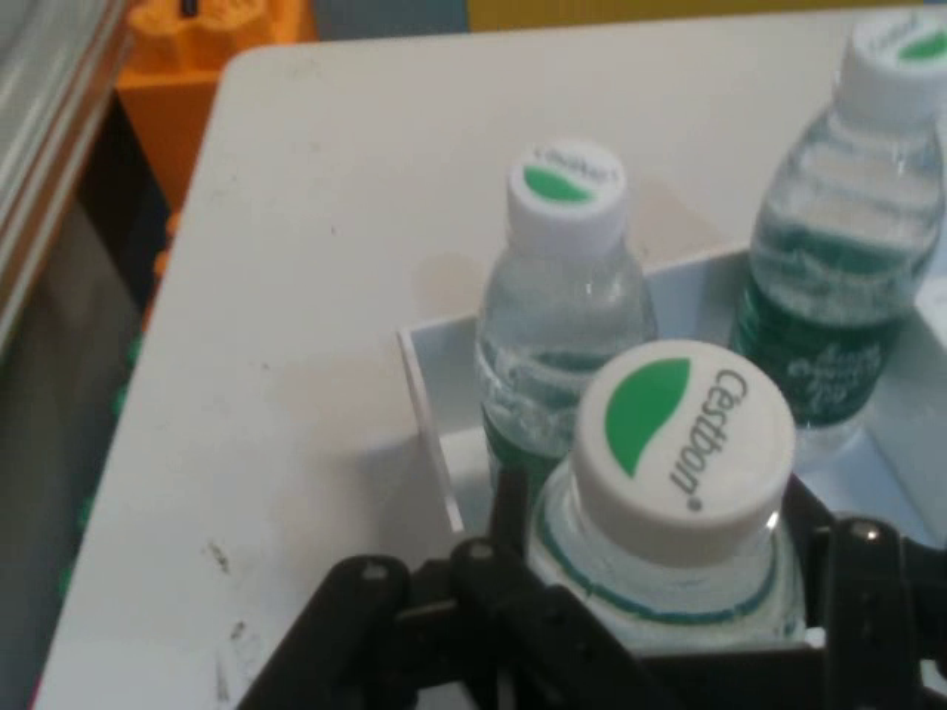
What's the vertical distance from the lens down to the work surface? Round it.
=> 34 centimetres
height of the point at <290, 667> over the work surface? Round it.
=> 24 centimetres
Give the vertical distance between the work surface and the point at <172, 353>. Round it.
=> 0 centimetres
